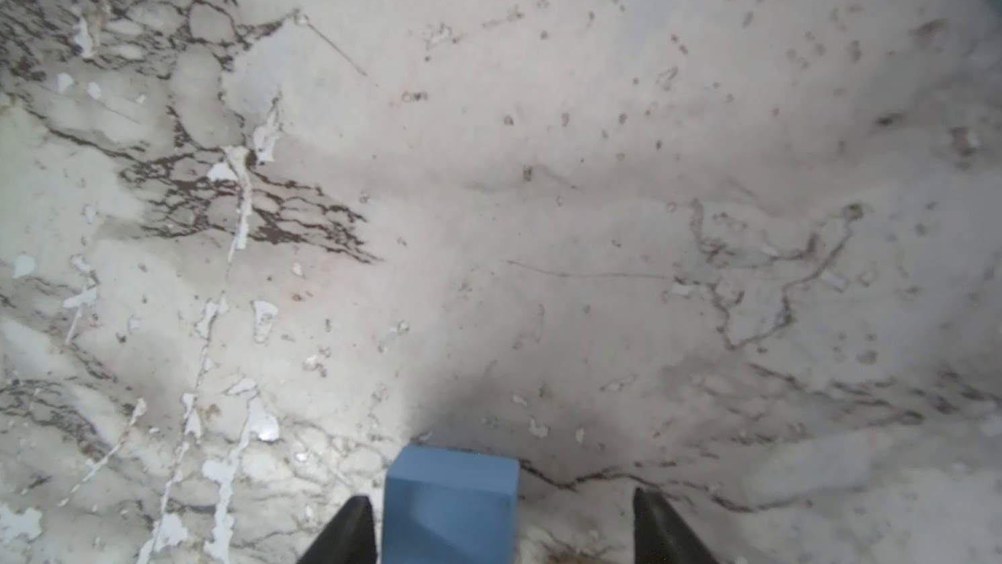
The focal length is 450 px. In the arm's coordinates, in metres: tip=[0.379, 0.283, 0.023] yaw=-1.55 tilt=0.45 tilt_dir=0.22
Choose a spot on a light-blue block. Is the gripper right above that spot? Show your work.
Light-blue block: pixel (451, 493)
Spot straight below the gripper: (495, 524)
Gap right in the picture: about -0.009 m
Gap up in the picture: about 0.006 m
Picture right, in the arm's axes = (cos(yaw), sin(yaw)) = (cos(-1.55), sin(-1.55)) = (0.021, -1.000)
Picture up, in the arm's axes = (-sin(yaw), cos(yaw)) = (1.000, 0.021)
Move = gap right * picture right + gap up * picture up = -0.009 * (0.021, -1.000) + 0.006 * (1.000, 0.021) = (0.006, 0.009) m
Goal = tip + move = (0.379, 0.283) + (0.006, 0.009) = (0.385, 0.292) m
Distance to move = sqrt(0.006^2 + 0.009^2) = 0.011 m
Lined up (within 0.02 m)? 0.011 < 0.02, so yes
